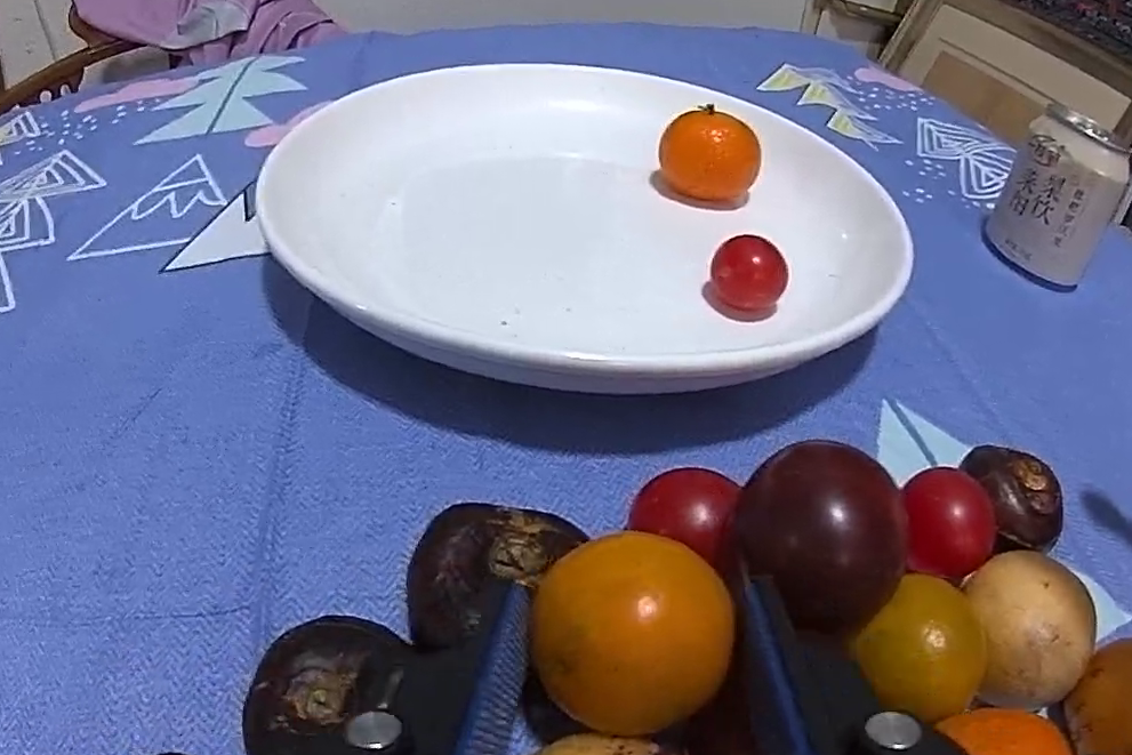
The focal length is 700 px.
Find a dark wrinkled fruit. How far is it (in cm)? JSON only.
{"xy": [472, 547], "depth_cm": 14.9}
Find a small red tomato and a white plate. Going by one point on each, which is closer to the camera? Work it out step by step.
Small red tomato: pixel (745, 268), depth ≈ 23.4 cm
White plate: pixel (484, 217), depth ≈ 27.3 cm
Compare the depths: 23.4 < 27.3
Answer: small red tomato
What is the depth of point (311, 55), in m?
0.405
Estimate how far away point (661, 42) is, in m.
0.514
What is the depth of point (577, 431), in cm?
20.8
